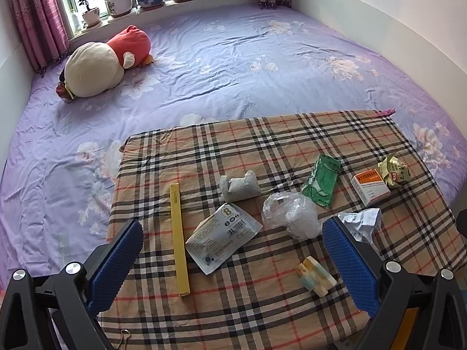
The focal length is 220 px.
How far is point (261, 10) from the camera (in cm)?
150.6
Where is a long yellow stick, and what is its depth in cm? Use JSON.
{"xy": [180, 240], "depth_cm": 25.3}
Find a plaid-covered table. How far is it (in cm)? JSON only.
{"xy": [307, 136], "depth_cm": 38.7}
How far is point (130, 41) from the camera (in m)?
0.909
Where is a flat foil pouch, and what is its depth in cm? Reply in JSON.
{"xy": [222, 236], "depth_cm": 25.6}
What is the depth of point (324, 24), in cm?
137.4
